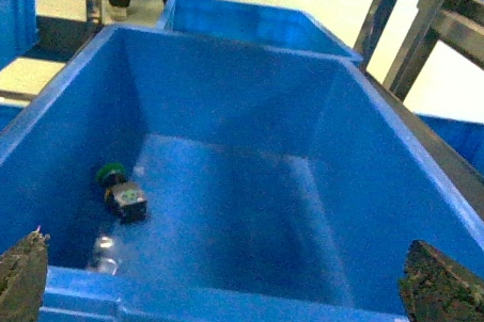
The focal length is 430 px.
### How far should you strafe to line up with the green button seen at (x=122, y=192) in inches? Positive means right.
-3.5

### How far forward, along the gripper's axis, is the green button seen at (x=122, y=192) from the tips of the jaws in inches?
13.1

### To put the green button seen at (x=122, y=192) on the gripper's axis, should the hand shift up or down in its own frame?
down

